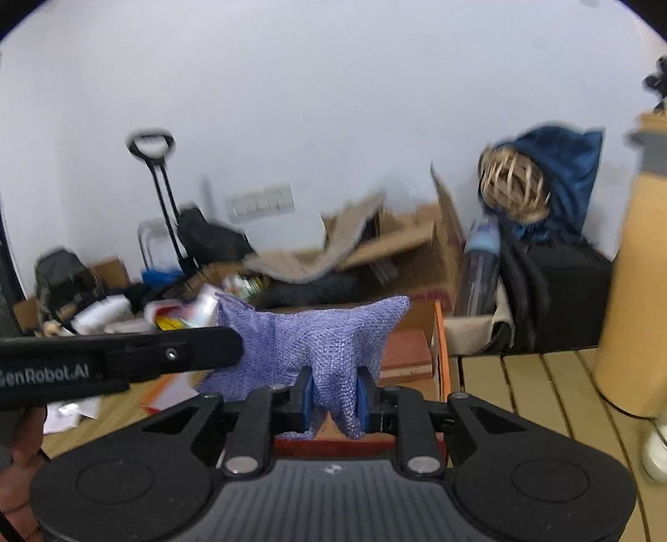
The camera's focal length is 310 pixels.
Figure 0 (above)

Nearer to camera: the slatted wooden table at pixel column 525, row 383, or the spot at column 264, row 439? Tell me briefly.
The spot at column 264, row 439.
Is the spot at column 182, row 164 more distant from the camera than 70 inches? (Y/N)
N.
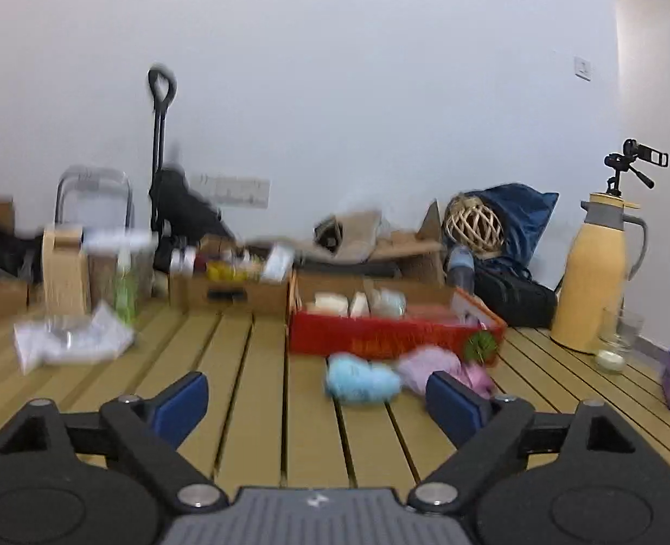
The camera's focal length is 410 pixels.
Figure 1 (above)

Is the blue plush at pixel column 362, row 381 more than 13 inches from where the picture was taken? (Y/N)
Y.
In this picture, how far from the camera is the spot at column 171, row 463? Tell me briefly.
Roughly 2.6 inches.
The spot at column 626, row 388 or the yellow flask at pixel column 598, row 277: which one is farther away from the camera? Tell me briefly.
The yellow flask at pixel column 598, row 277.
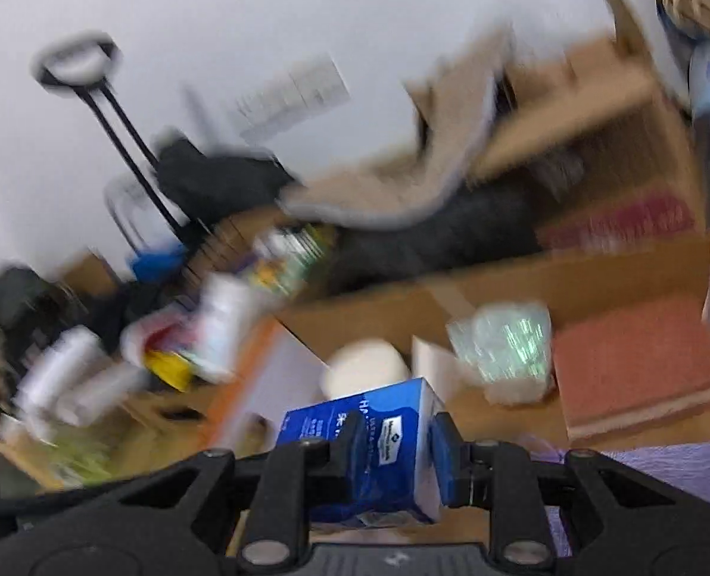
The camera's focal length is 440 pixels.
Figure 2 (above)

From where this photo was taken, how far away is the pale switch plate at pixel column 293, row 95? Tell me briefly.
31.8 inches from the camera.
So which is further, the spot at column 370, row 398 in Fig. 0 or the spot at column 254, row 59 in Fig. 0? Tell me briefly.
The spot at column 254, row 59 in Fig. 0 is farther.
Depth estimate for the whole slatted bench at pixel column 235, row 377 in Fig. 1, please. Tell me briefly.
Depth: 18.9 inches.
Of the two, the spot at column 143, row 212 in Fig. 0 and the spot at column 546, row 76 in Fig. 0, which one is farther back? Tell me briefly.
The spot at column 143, row 212 in Fig. 0 is farther.
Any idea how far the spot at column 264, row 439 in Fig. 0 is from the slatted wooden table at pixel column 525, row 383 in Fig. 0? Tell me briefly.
Roughly 14.0 inches in a straight line.
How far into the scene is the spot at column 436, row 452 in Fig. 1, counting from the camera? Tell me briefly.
About 14.6 inches from the camera.
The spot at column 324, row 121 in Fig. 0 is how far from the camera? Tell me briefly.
About 32.3 inches.
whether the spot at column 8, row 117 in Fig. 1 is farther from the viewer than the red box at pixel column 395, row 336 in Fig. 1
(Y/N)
Y.
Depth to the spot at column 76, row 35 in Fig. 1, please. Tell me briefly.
41.2 inches or so.
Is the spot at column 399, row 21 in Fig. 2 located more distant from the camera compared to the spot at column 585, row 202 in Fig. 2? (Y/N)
Y.
